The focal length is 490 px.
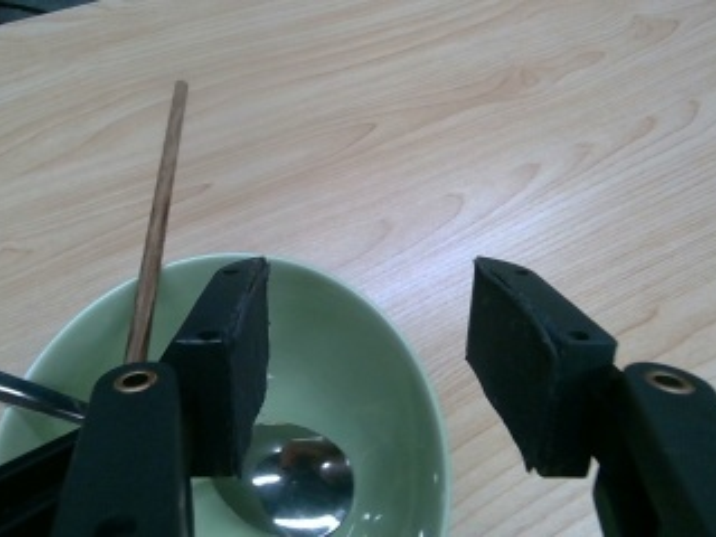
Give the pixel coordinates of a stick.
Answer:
(157, 220)

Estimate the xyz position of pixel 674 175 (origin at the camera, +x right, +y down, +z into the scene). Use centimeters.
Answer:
(17.1, -5.0, 27.5)

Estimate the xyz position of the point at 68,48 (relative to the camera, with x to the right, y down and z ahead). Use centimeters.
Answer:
(-18.0, -13.7, 28.7)

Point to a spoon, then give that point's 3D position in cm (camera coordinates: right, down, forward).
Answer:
[296, 475], at (-2.0, 6.7, 15.7)

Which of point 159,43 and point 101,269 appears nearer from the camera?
point 101,269

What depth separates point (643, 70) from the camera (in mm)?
314

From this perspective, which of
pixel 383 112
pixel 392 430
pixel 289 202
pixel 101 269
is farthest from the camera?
pixel 383 112

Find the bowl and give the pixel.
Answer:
(374, 370)

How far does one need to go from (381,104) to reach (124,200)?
15.3cm

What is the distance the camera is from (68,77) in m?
0.276

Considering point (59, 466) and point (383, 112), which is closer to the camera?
point (59, 466)

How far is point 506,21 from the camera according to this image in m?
0.329

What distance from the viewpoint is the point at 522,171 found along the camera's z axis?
10.57 inches

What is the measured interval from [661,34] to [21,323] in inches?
16.22

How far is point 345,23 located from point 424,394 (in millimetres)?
267

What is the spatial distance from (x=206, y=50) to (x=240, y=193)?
114 millimetres

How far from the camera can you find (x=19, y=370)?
0.196 m

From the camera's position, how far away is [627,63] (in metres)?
0.317

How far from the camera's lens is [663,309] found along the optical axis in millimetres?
235

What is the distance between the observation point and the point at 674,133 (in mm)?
290
